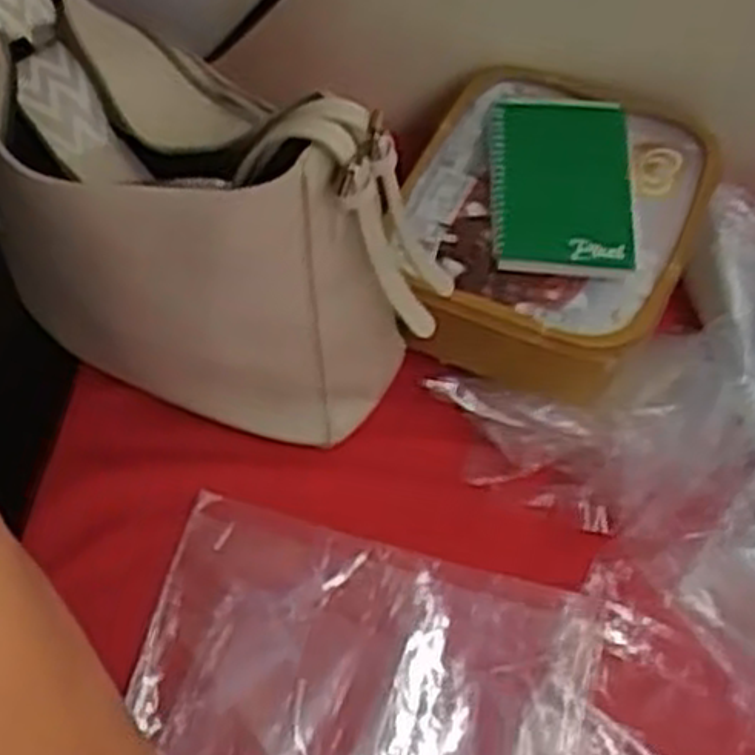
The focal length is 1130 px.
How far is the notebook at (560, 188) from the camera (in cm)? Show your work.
Opposite edges: (568, 100), (568, 277)
Real size ~ 10.6 cm
Size in the image = 277 - 100 = 177 px
Depth = focal length * real size / size in the image = 1130 * 10.6 / 177 = 67.7 cm
